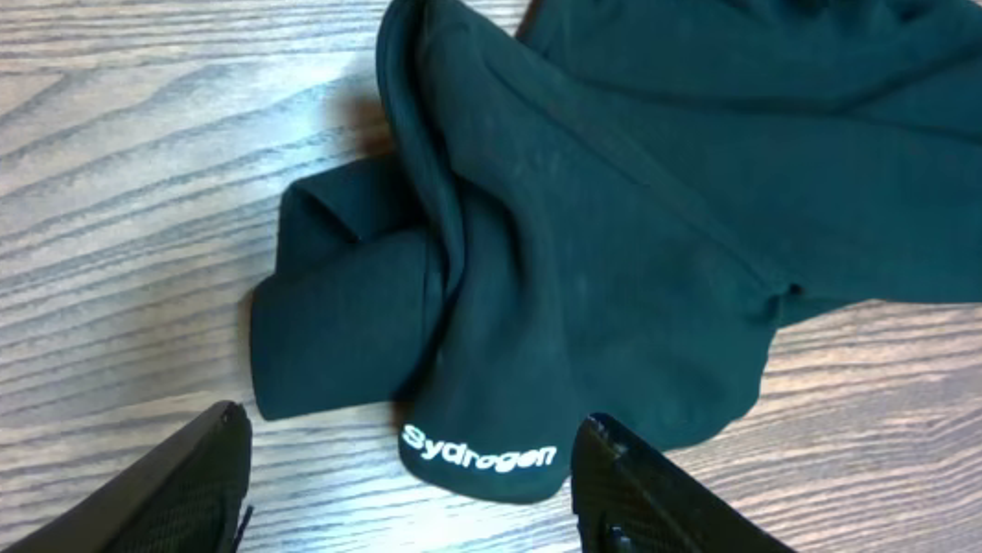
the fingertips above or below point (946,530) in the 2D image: Above.
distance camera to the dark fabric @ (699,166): 251 millimetres.
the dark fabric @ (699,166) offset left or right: Right: 119 millimetres.
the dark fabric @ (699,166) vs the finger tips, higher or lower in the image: Higher.
